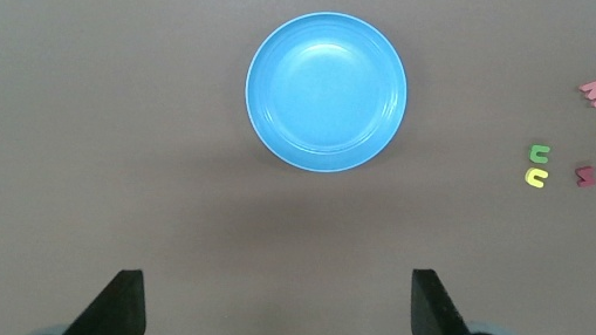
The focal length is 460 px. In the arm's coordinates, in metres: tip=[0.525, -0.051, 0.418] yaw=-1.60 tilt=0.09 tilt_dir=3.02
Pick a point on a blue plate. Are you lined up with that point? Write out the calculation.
Blue plate: at (326, 79)
Going straight down, the gripper lands at: (302, 100)
Gap right in the image ≈ 0.030 m
Gap up in the image ≈ 0.026 m
Image right, in the arm's axes = (cos(yaw), sin(yaw)) = (cos(-1.60), sin(-1.60)) = (-0.029, -1.000)
Image up, in the arm's axes = (-sin(yaw), cos(yaw)) = (1.000, -0.029)
Move = gap right × image right + gap up × image up = 0.030 × (-0.029, -1.000) + 0.026 × (1.000, -0.029) = (0.025, -0.031) m
New position = tip + move = (0.525, -0.051) + (0.025, -0.031) = (0.550, -0.082) m
Distance to move = √(0.025² + (-0.031)²) = 0.040 m
Lined up (within 0.02 m)? 0.040 ≥ 0.02, so no
